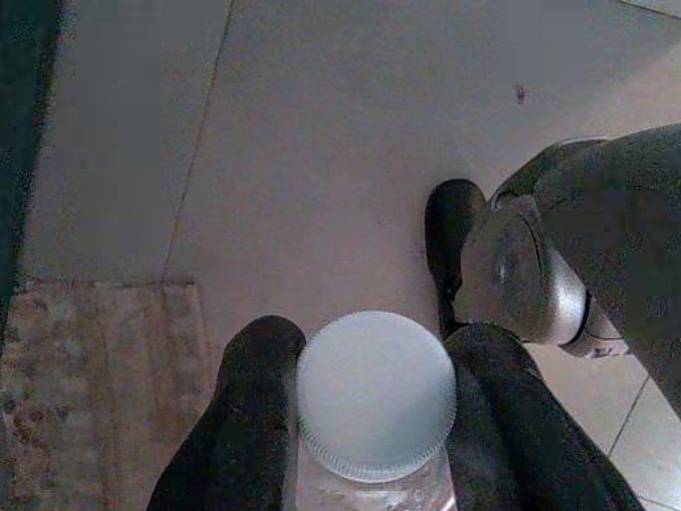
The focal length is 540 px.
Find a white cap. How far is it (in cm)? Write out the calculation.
Position in the image: (375, 375)
Opposite edges: (376, 312), (376, 481)
Size in the image = 481 − 312 = 169 px
Real size ≈ 2.7 cm
Depth = focal length × real size ÷ size in the image = 540 × 2.7 ÷ 169 = 8.6 cm
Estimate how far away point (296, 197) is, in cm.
62.0
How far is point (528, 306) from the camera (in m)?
0.26
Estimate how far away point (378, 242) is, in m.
0.62
